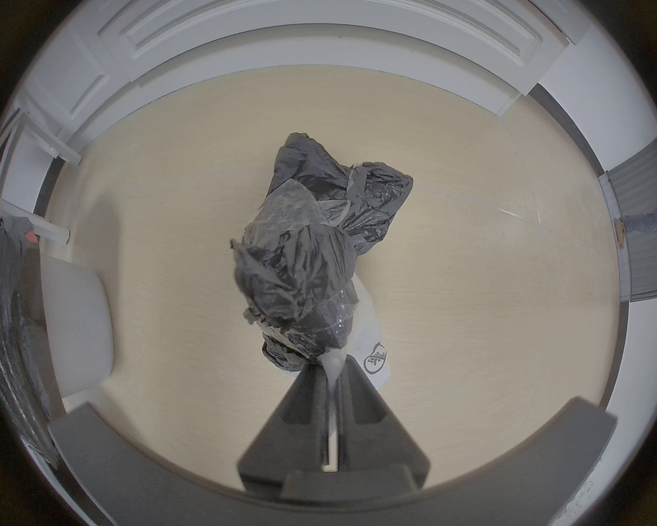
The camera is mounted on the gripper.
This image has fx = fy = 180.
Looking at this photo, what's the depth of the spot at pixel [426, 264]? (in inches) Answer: 6.5 in.
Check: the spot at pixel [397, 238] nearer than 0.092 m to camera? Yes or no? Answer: no
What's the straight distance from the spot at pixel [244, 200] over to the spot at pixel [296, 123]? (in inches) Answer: roughly 4.8 in
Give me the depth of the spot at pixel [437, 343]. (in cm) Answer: It's 15.2 cm away.
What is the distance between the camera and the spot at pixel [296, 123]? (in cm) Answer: I'd say 18.5 cm.
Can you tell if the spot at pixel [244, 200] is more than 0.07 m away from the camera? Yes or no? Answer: yes
